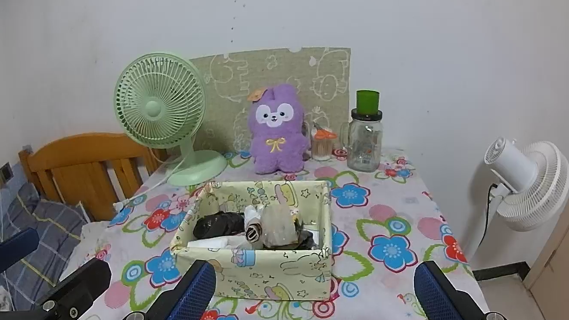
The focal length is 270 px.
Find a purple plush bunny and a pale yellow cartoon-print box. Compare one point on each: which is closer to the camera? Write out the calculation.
Purple plush bunny: at (276, 130), depth ≈ 59.9 cm
Pale yellow cartoon-print box: at (273, 274), depth ≈ 29.7 cm
Depths: 29.7 < 59.9
Closer: pale yellow cartoon-print box
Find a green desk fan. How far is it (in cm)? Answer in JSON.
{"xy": [161, 111], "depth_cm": 45.4}
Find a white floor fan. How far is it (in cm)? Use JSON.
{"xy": [527, 184], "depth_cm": 56.6}
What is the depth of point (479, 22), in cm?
52.8
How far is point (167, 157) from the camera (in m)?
0.747
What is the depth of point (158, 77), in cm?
42.1
